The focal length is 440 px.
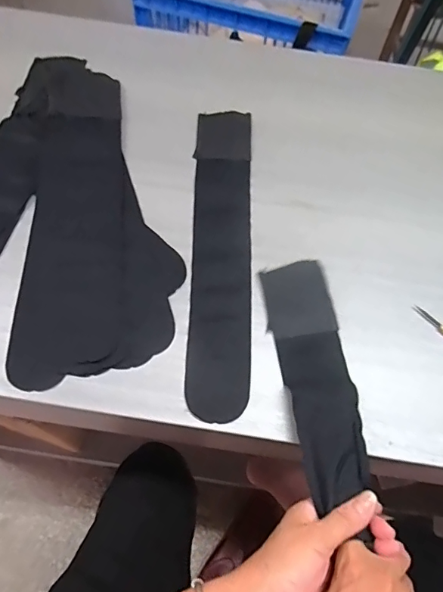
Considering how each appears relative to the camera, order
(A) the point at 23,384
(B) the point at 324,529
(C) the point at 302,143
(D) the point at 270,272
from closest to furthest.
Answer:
(B) the point at 324,529 < (A) the point at 23,384 < (D) the point at 270,272 < (C) the point at 302,143

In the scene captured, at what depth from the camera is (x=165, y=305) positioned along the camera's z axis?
48.4cm

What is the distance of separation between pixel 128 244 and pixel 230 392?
206 millimetres

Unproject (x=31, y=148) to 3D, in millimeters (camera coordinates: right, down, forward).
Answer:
(-244, -189, 566)

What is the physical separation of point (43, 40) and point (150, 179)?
0.961ft

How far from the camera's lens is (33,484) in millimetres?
1049

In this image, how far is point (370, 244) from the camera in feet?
1.75

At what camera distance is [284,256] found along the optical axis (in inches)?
20.64

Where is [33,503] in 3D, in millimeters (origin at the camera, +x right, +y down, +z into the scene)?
(-440, 485, 1032)

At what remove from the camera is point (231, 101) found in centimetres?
62.8

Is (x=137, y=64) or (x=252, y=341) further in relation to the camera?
(x=137, y=64)

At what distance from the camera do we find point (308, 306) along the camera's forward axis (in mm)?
493

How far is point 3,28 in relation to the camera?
2.096ft

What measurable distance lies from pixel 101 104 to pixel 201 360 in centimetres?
38.8

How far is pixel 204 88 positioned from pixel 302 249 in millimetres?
290

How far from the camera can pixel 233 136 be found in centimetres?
60.3

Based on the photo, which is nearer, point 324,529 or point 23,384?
point 324,529

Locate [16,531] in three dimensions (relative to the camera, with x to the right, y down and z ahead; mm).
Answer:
(-468, 535, 1003)

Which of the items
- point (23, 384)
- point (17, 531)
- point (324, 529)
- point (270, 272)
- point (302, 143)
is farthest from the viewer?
point (17, 531)

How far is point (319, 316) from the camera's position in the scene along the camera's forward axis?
488 mm

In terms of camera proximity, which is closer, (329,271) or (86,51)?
(329,271)

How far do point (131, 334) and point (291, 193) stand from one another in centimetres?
27.5

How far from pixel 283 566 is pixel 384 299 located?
0.30m
